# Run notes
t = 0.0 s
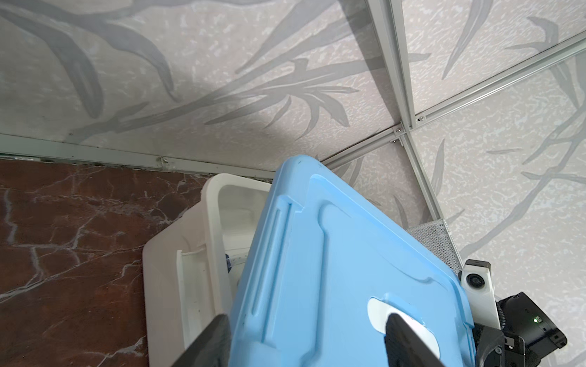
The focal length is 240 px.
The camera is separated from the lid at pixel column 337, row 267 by 18.5 cm.
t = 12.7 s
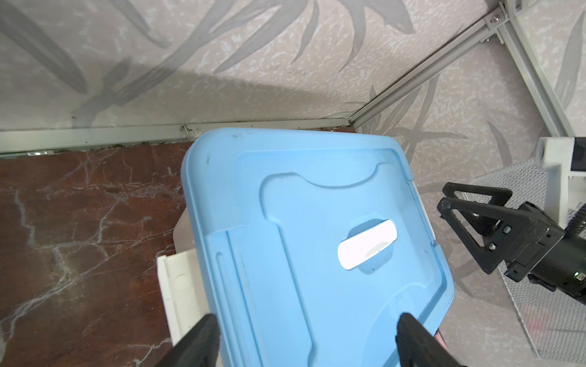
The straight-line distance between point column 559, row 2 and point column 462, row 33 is 14.4 cm.
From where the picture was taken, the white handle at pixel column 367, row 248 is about 23.6 cm away.
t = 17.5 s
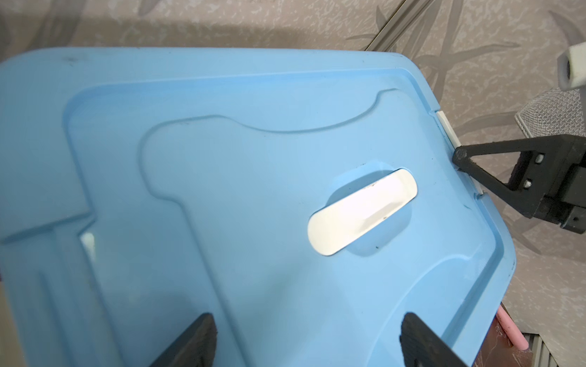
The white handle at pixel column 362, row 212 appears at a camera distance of 15.3 cm.
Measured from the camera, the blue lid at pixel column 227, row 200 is 11.9 cm away.
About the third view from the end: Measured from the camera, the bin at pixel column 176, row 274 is 20.7 cm away.
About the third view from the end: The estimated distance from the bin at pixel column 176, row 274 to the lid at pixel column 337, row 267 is 13.7 cm.
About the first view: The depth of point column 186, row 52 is 27.0 cm.
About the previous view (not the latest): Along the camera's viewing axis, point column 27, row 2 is 18.2 cm out.
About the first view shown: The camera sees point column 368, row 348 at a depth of 16.8 cm.
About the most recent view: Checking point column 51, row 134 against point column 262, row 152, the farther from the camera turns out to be point column 262, row 152.
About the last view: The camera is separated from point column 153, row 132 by 11.5 cm.
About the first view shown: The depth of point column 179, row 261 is 21.0 cm.
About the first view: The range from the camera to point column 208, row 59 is 28.6 cm.
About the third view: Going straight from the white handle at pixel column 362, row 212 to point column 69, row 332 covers 14.2 cm.
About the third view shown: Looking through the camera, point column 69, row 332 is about 8.2 cm away.
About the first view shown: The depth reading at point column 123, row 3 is 21.0 cm.
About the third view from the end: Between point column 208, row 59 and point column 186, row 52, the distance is 2.4 cm.
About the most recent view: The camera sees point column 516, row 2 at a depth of 37.2 cm.
